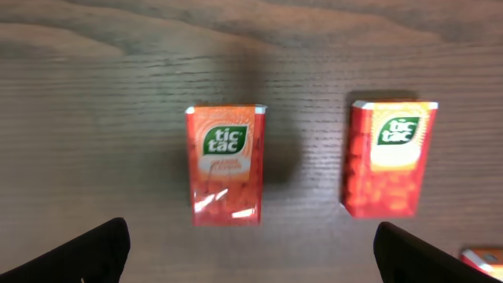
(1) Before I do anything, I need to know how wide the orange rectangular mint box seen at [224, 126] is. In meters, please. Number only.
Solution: 0.036
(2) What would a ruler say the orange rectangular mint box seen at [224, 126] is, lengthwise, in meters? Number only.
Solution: 0.063
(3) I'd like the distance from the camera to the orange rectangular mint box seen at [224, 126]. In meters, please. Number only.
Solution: 0.122
